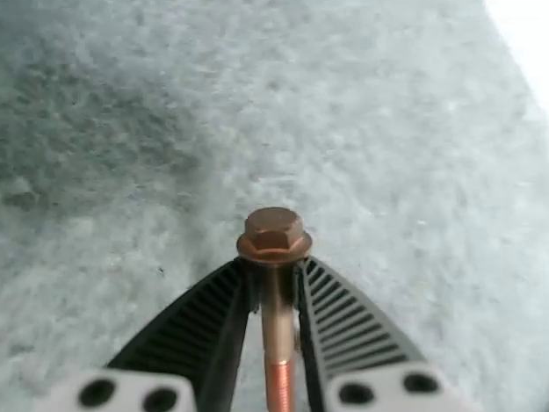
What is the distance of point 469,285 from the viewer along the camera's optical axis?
0.279 meters

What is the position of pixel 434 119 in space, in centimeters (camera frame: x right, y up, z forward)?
(11.3, 6.1, 28.0)

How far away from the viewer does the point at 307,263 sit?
11.5 centimetres

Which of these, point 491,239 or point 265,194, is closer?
point 265,194

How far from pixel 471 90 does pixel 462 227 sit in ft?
0.369

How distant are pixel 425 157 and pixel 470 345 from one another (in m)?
0.132

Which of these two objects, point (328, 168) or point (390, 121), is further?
point (390, 121)

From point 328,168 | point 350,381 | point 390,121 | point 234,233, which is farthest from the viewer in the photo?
point 390,121

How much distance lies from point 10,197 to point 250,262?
0.292ft

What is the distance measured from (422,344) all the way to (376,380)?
0.194m

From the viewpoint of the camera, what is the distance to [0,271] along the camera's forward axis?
13.1cm

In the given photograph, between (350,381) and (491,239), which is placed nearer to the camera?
(350,381)

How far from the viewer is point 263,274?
0.372 feet

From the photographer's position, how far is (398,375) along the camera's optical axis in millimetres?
73

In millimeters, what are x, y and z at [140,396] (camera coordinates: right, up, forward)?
(-24, -34, 71)

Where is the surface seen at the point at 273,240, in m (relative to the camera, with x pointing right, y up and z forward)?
(0.000, -0.010, 0.111)

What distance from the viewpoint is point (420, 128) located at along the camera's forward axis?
270 millimetres

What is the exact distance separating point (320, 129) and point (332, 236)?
0.060 metres

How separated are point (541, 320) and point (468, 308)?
0.109 meters

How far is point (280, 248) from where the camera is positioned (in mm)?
112

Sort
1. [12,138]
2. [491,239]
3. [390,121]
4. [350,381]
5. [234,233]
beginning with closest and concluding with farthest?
1. [350,381]
2. [12,138]
3. [234,233]
4. [390,121]
5. [491,239]

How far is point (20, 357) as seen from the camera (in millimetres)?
131

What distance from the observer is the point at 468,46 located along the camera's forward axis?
1.044ft
